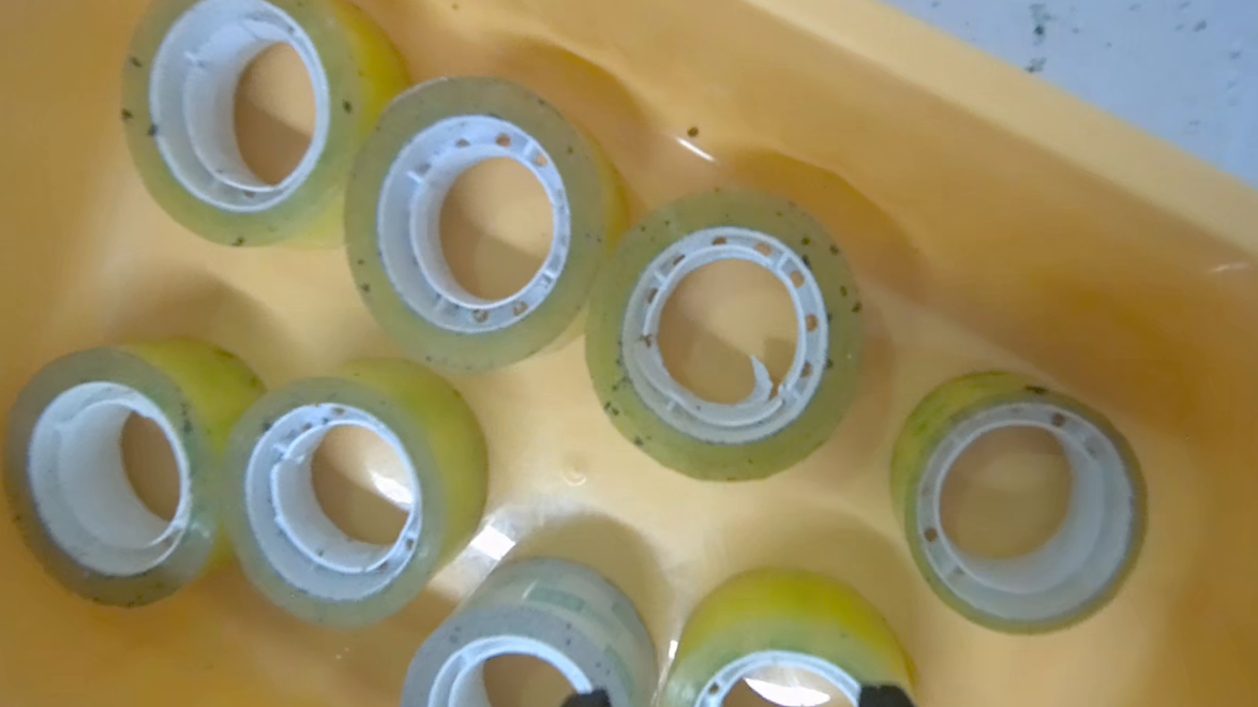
The tape roll at (x=110, y=550) measures 0.045 meters across.
The camera's distance to the tape roll at (x=110, y=550) comes out to 0.144 meters.
